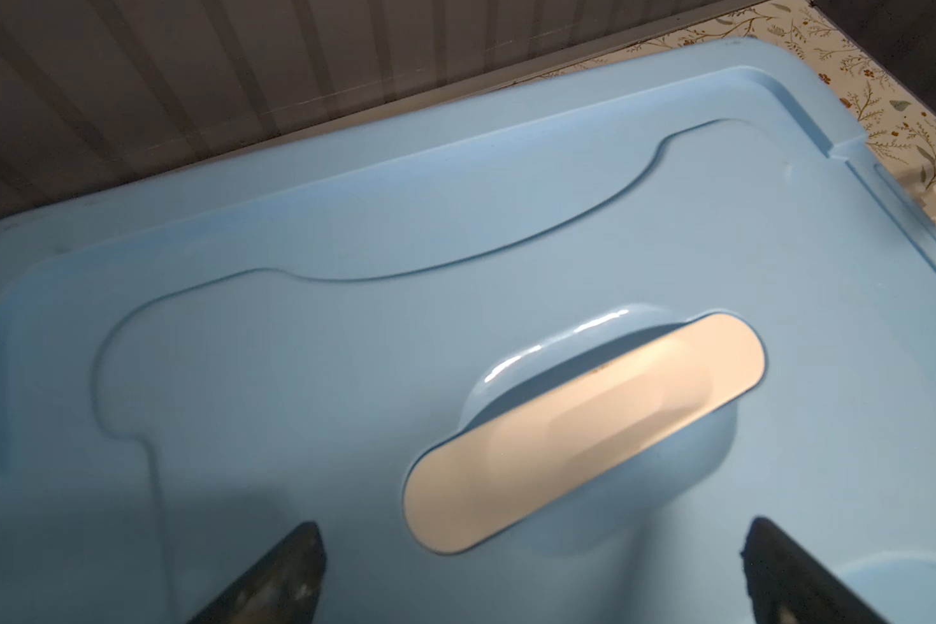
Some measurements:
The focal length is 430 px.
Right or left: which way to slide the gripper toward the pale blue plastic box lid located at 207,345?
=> left
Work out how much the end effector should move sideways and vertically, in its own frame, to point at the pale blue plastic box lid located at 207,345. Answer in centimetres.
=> Aligning the claw with the pale blue plastic box lid located at 207,345 in the gripper's own frame takes 8.9 cm left and 2.4 cm up.
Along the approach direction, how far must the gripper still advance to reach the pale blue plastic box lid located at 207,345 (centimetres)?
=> The pale blue plastic box lid located at 207,345: 4.1 cm.
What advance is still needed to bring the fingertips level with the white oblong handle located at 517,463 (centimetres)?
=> The white oblong handle located at 517,463 is 2.4 cm ahead.
